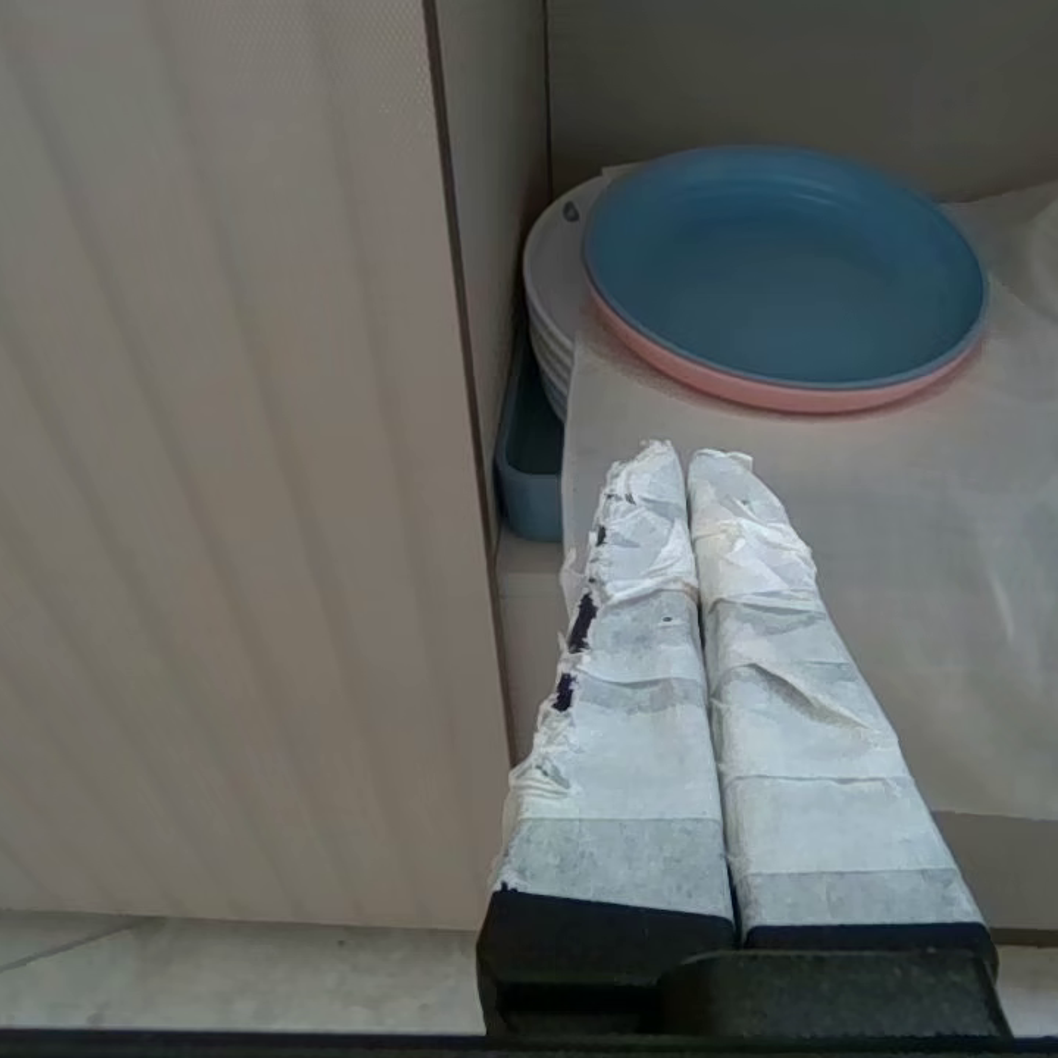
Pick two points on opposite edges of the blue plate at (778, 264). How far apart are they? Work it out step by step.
Real span ~ 18.8 cm
Endpoints: (591, 218), (982, 316)
Span in the image = sqrt((982 - 591)**2 + (316 - 218)**2) = 403 px
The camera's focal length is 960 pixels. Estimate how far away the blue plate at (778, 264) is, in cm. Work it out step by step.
Depth = focal length * real span / span in the image = 960 * 18.8 / 403 = 44.8 cm
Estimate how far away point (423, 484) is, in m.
0.354
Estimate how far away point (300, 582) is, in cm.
39.7
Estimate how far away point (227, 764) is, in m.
0.505
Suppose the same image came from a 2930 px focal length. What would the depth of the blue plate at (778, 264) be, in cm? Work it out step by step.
Depth = focal length * real span / span in the image = 2930 * 18.8 / 403 = 136.7 cm
